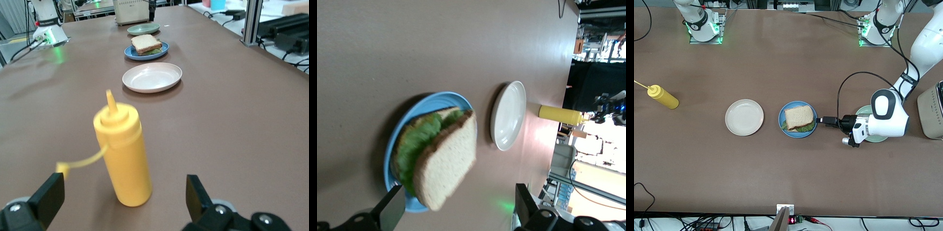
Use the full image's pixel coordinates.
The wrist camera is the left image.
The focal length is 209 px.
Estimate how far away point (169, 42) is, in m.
1.028
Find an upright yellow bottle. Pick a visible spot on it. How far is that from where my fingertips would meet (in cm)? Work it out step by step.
Where the fingertips would meet: at (126, 178), depth ≈ 16.4 cm
Upright yellow bottle: at (123, 155), depth ≈ 25.6 cm
Forward = object depth - fingertip depth = 25.6 - 16.4 = 9.2 cm
Right of the fingertips ≈ -1.0 cm
Down from the fingertips ≈ 0.5 cm
Distance = √(forward² + right² + down²) = √(9.2² + (-1.0)² + 0.5²) = 9.3 cm
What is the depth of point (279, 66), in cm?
67.5
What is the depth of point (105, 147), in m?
0.261
